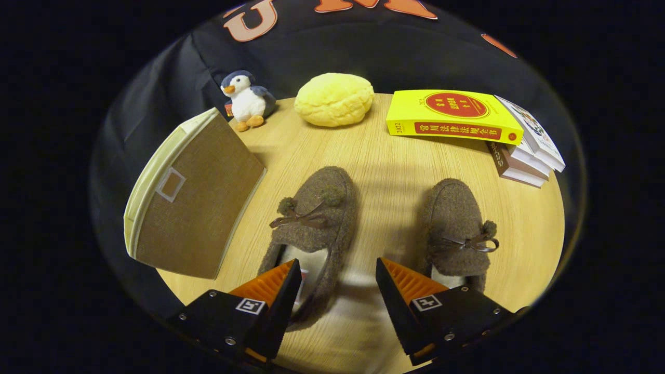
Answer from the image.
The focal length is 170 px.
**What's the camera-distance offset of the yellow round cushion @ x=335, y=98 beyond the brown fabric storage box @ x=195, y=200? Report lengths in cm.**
9.2 cm

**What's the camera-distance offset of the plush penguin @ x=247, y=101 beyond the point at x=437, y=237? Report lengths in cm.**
22.2 cm

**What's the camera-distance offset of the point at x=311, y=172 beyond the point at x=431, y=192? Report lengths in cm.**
11.8 cm

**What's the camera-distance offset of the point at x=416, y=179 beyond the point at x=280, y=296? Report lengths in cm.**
16.1 cm

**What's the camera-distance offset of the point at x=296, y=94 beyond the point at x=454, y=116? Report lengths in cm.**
39.2 cm

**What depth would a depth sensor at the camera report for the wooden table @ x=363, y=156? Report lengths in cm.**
29.1 cm

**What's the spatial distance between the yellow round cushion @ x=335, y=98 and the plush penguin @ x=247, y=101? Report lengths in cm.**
28.5 cm

